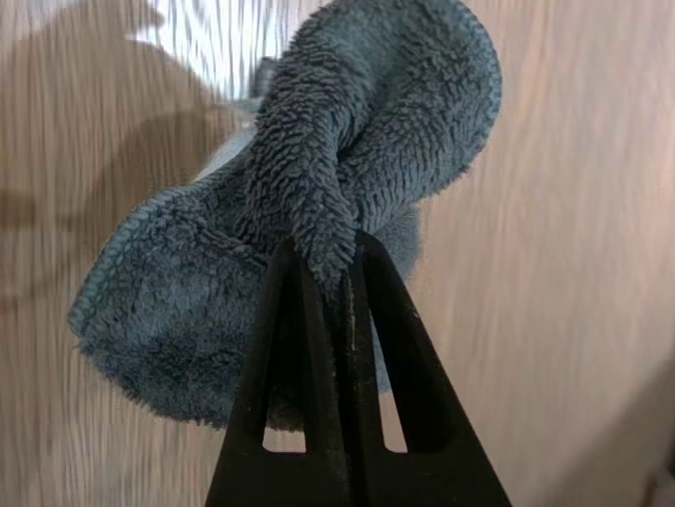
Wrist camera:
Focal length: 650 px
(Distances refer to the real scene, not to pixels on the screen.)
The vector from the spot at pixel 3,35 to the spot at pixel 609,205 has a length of 39.2 cm.
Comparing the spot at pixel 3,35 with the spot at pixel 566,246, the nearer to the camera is the spot at pixel 3,35.
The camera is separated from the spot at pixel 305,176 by 11.9 cm.
